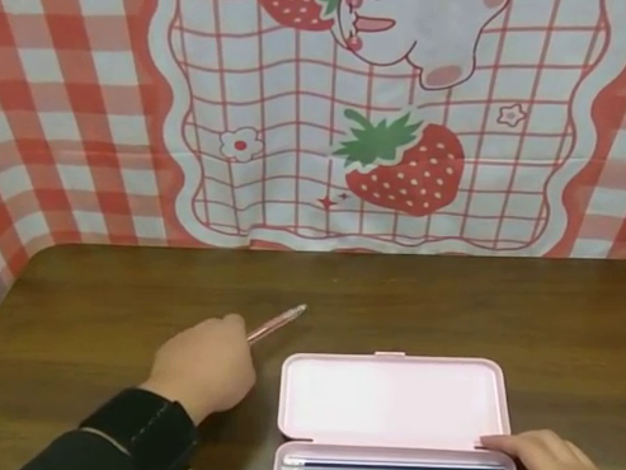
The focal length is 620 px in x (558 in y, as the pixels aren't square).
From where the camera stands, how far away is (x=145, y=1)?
56.6cm

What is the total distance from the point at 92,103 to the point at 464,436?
0.512m

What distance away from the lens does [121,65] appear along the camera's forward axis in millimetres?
611

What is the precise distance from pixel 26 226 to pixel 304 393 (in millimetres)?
435

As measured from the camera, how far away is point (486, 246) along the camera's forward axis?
738 mm

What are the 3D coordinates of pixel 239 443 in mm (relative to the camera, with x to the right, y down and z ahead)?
(-68, 211, 554)

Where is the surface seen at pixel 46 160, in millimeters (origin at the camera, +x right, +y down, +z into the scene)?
(-311, -95, 701)

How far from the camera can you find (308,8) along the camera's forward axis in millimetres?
574

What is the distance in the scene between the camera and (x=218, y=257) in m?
0.779

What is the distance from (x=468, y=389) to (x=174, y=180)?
40.7 cm

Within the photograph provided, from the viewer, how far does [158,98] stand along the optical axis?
635mm

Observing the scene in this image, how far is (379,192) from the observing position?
69.4cm

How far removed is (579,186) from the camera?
67.6cm

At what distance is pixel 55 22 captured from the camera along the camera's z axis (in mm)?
580

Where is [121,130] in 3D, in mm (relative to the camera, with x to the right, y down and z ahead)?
(-212, -126, 668)
